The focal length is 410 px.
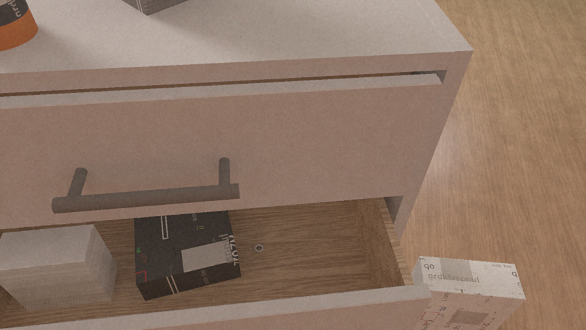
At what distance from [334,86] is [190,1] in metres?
0.136

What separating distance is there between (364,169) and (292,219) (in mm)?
197

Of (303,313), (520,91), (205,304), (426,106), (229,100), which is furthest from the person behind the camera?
(520,91)

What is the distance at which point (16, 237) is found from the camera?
382 millimetres

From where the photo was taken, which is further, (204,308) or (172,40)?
(204,308)

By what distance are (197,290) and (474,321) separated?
1.802ft

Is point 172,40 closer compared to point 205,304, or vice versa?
point 172,40

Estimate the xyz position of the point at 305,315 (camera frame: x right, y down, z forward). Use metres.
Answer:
(0.009, 0.115, 0.309)

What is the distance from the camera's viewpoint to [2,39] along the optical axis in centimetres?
25.4

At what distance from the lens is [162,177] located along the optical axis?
0.305 metres

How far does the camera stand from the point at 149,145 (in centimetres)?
28.1

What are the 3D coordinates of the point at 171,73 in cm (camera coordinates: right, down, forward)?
(-7.6, -5.7, 25.5)

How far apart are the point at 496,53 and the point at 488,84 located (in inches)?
9.03

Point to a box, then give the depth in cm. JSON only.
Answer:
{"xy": [467, 293], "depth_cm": 67.0}

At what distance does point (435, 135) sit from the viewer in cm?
32.4

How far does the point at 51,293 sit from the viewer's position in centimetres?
39.8

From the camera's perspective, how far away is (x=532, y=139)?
1.252 meters

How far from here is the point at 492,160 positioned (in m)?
1.186
